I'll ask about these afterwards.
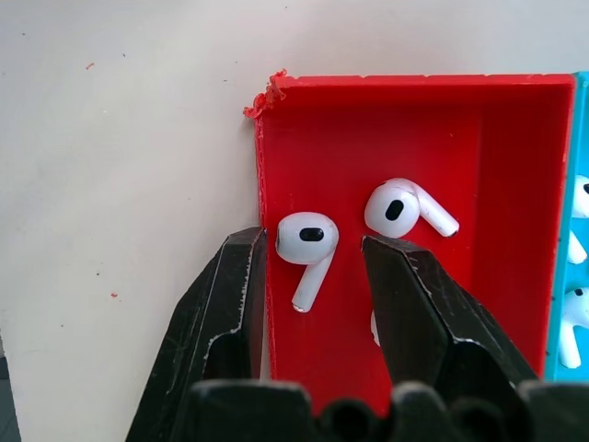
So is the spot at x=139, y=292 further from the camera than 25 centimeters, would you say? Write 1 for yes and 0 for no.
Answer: 0
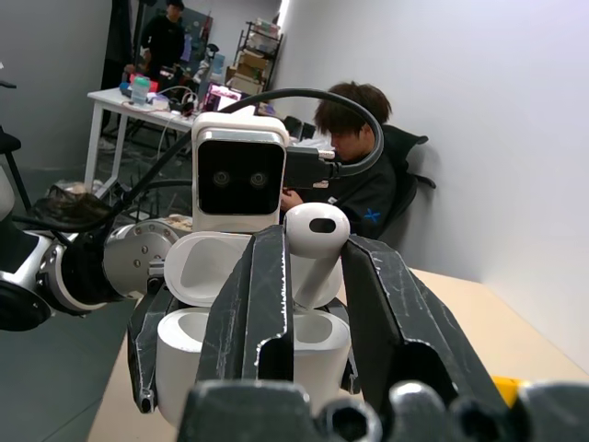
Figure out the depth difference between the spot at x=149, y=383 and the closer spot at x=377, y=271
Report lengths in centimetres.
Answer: 2.6
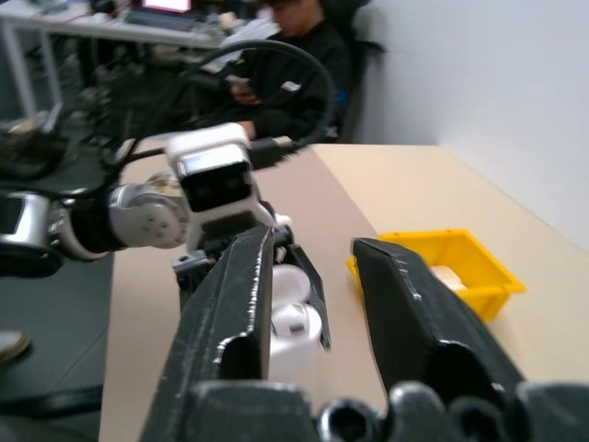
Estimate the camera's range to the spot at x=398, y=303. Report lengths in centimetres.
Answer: 6.9
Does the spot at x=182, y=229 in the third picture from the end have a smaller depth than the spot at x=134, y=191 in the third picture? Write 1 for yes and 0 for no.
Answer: 1
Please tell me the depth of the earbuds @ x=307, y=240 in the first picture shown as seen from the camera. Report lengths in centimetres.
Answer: 9.6
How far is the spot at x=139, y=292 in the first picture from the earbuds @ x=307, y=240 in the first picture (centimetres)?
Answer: 5.4
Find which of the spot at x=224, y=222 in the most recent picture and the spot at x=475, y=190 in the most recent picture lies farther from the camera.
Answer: spot at x=475, y=190 in the most recent picture
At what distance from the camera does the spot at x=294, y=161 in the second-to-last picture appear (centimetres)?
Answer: 17.9
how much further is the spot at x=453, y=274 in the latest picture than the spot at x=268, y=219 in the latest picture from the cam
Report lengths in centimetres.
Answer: 23.7
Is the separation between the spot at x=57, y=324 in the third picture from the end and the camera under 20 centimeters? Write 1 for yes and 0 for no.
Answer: 1
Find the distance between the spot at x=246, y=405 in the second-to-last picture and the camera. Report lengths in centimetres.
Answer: 4.6
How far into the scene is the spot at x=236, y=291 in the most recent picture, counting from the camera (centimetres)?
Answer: 6.4
